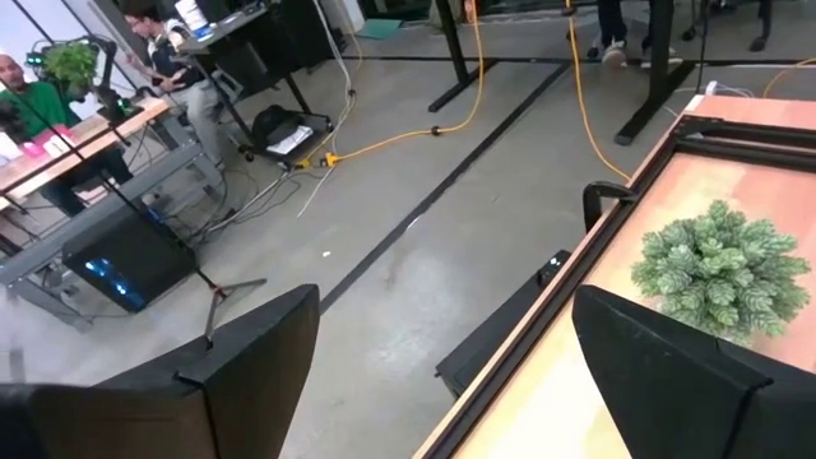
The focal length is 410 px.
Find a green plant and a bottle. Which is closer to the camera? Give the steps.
Green plant: pixel (72, 56), depth ~ 204.4 cm
Bottle: pixel (191, 21), depth ~ 239.5 cm
Comparison: 204.4 < 239.5
Closer to the camera: green plant
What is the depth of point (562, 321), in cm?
54.0
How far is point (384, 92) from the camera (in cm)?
348.9
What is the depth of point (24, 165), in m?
2.07
